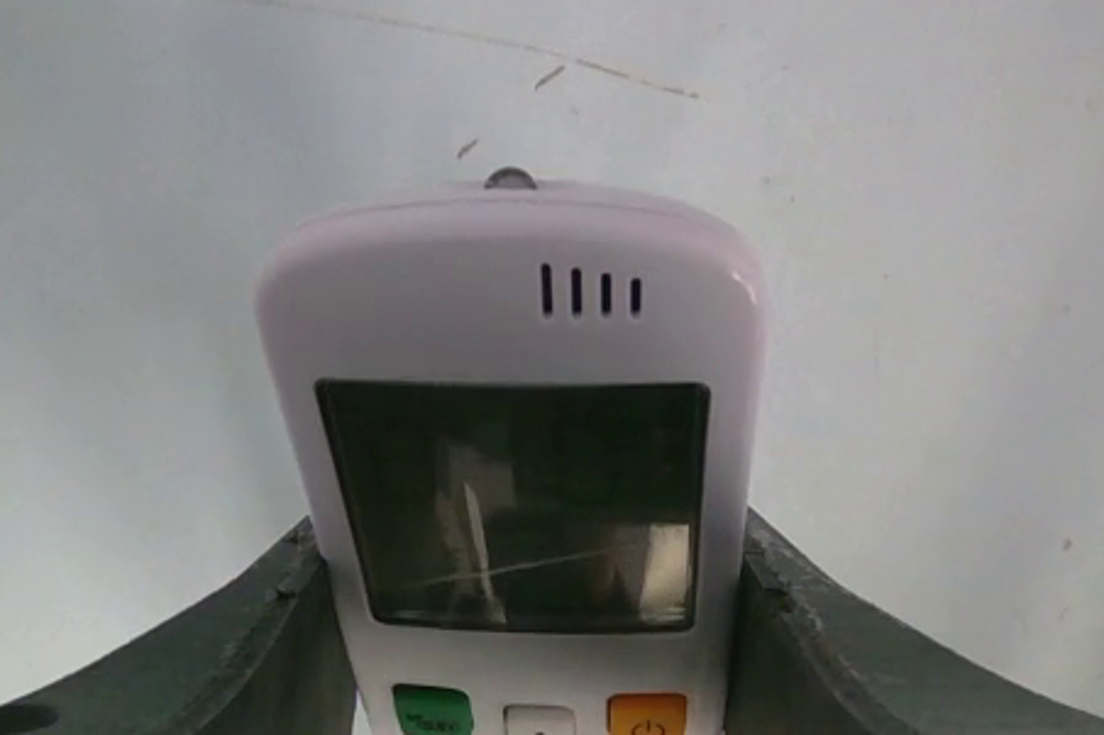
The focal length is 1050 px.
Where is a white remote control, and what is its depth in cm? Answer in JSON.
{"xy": [516, 474], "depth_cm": 10.5}
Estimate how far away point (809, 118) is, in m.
0.201
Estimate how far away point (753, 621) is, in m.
0.111
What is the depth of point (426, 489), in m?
0.107
